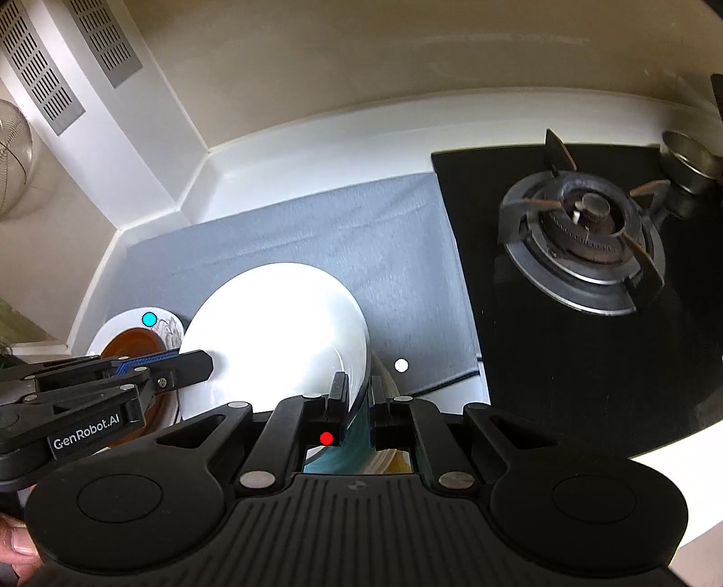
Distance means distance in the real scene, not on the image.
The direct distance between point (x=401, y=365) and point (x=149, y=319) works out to 29.8 centimeters.
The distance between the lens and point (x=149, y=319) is 35.4 centimeters.
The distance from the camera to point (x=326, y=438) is 9.0 centimeters.
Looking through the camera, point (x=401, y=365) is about 28.3 centimeters away.
